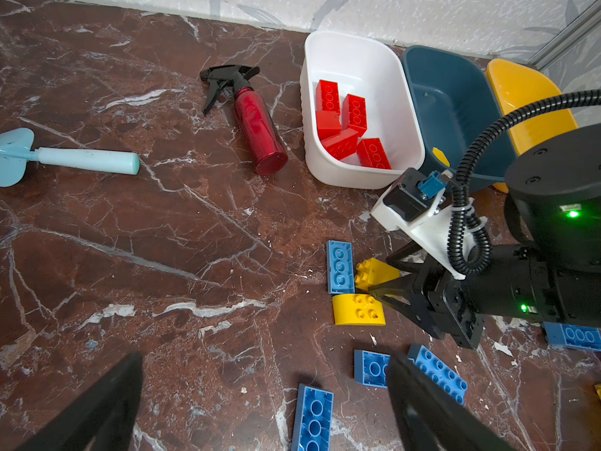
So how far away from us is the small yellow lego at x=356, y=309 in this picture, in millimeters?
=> 303 millimeters
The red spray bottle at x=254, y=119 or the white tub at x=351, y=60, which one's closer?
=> the red spray bottle
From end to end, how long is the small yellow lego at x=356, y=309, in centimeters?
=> 5.9 centimeters
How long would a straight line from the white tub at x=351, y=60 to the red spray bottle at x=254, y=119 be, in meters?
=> 0.238 meters
